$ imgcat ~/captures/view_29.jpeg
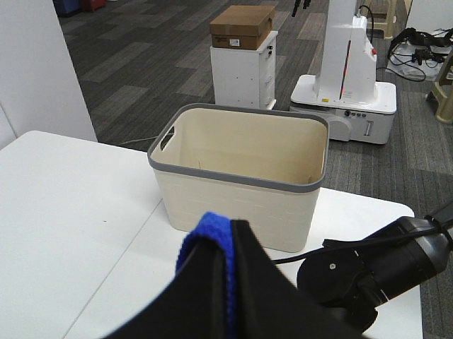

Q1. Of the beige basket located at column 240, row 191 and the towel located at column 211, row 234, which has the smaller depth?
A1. The towel

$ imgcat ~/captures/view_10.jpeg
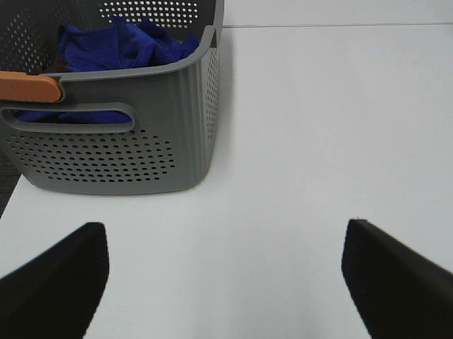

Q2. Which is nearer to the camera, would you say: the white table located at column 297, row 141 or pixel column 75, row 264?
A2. Pixel column 75, row 264

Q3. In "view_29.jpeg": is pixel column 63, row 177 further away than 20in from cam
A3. Yes

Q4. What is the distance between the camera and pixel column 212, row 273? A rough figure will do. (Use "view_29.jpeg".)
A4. 3in

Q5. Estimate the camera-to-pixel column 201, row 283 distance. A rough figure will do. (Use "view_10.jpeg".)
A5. 14in

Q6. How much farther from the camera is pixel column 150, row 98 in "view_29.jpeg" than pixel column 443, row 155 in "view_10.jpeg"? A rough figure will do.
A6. 97in

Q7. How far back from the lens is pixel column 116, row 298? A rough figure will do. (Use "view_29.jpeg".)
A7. 27in

